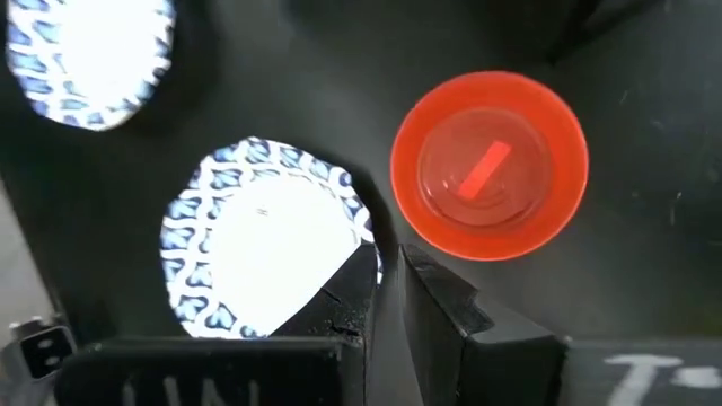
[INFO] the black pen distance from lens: No black pen visible.
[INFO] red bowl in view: Yes.
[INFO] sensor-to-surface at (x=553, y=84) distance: 0.257 meters.
